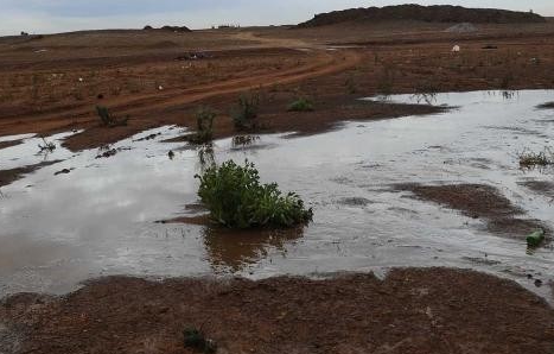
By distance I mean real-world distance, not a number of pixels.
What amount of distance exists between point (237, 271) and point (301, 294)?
0.83 meters

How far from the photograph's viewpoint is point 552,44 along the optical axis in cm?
4050

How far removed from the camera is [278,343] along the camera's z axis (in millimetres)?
4785

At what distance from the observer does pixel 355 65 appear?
2911cm

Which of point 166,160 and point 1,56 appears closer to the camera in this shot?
point 166,160

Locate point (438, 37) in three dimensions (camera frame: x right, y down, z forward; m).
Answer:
(13.37, -11.62, 55.50)

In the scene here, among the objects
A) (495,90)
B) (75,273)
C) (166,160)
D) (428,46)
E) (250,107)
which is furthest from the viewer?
(428,46)

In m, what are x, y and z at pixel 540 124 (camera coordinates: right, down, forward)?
(5.34, -1.08, 13.76)

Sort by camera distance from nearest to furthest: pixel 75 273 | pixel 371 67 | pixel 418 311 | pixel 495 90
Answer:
pixel 418 311 → pixel 75 273 → pixel 495 90 → pixel 371 67

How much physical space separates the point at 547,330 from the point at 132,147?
900 centimetres

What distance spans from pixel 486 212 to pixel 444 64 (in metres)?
21.7

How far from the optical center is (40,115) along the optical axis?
17.2m

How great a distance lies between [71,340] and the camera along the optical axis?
4.90m

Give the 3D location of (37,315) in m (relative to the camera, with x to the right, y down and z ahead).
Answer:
(-1.94, 1.12, 5.32)

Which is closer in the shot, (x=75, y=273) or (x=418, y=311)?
(x=418, y=311)

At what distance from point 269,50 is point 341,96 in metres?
25.1

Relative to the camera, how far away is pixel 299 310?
5.28 m

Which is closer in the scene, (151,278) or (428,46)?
(151,278)

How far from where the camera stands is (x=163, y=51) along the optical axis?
46586mm

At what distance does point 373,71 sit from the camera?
26182 millimetres

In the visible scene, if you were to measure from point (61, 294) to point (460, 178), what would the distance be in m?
5.70

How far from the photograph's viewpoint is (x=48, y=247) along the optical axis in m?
7.02

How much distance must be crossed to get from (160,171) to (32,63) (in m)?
29.6
